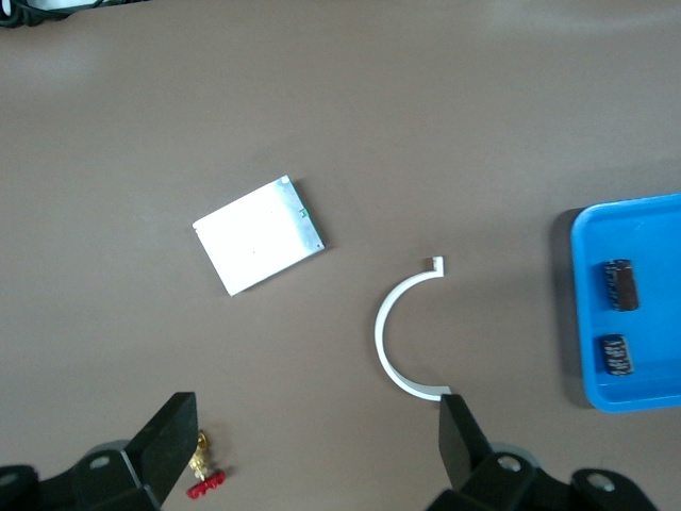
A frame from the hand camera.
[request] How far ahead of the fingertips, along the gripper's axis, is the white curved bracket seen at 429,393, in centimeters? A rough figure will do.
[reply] 35 cm
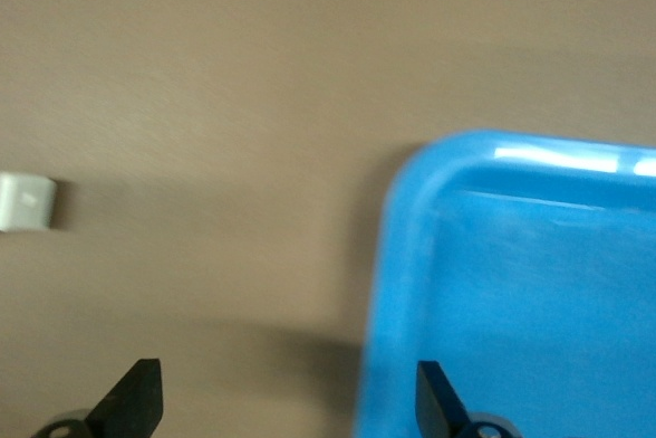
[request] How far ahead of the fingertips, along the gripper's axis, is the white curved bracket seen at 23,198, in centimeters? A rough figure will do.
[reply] 3 cm
